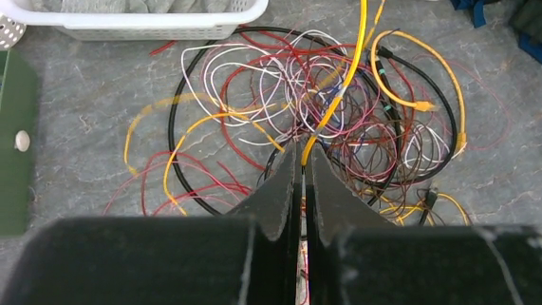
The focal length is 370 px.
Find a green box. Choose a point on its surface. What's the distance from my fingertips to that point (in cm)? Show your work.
Where the fingertips would meet: pixel (305, 152), depth ≈ 14.9 cm
Green box: pixel (20, 81), depth ≈ 38.7 cm
Ahead = object depth - fingertip depth = 38.7 - 14.9 = 23.8 cm
Right of the fingertips ≈ -30.2 cm
Down from the fingertips ≈ -4.4 cm
Straight-line distance = sqrt(ahead^2 + right^2 + down^2) = sqrt(23.8^2 + (-30.2)^2 + (-4.4)^2) = 38.7 cm
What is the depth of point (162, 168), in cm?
43.4
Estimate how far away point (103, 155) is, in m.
0.42
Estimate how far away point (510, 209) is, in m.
0.54
